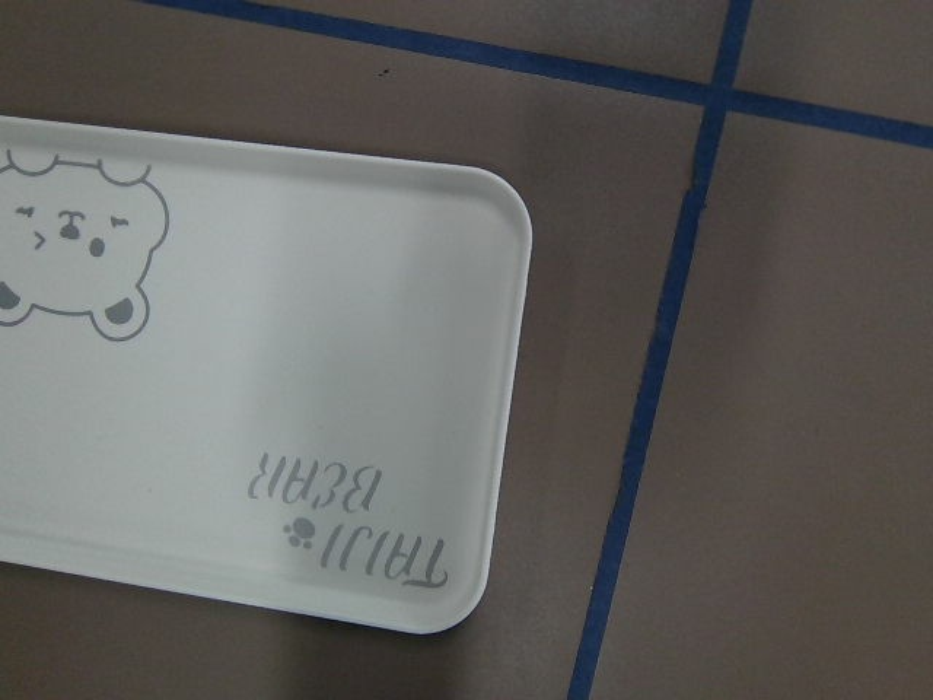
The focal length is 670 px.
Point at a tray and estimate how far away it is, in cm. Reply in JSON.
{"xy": [260, 339], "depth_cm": 33.6}
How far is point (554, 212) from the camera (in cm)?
32.3
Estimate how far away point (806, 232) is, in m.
0.314
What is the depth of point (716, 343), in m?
0.318
